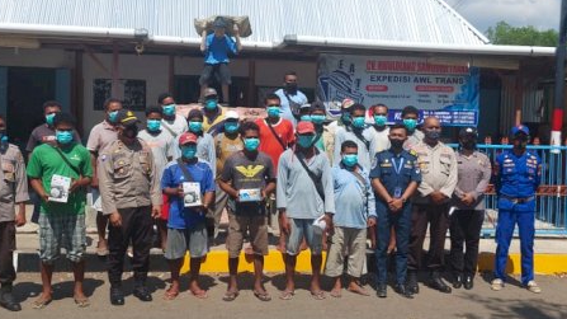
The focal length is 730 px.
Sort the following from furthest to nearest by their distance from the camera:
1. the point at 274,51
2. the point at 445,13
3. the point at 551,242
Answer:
the point at 445,13, the point at 274,51, the point at 551,242

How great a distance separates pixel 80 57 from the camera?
14.2 m

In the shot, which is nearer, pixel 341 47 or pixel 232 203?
pixel 232 203

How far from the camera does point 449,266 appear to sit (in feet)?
27.3

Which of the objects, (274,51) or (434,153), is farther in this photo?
(274,51)

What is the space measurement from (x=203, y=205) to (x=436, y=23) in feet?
37.4

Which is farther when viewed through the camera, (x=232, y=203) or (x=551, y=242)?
(x=551, y=242)

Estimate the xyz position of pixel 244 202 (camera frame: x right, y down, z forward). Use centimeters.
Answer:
(-40, 43, 741)

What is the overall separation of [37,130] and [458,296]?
4.97 m

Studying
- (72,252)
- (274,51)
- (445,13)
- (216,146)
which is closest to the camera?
(72,252)

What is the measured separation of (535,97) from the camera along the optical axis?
612 inches

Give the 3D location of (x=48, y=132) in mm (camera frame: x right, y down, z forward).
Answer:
(-2608, -297, 8185)

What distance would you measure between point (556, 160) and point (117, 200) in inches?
239

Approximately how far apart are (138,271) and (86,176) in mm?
1103

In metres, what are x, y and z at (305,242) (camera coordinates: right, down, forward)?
(0.22, 0.86, 7.62)

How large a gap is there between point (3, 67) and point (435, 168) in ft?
31.3

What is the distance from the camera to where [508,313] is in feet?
23.4

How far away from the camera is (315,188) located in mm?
7461

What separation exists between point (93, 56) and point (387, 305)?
23.7 feet

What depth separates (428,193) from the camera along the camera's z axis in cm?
787

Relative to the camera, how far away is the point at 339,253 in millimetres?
7621

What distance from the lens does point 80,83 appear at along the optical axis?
46.8 ft

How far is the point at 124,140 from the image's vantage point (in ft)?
23.5
